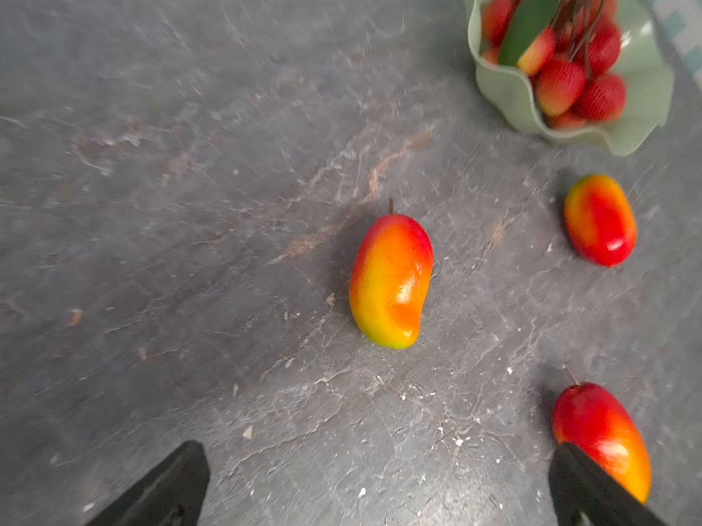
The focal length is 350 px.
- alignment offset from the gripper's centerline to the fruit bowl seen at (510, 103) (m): right by 0.118; up by 0.073
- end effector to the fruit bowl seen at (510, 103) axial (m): 0.260
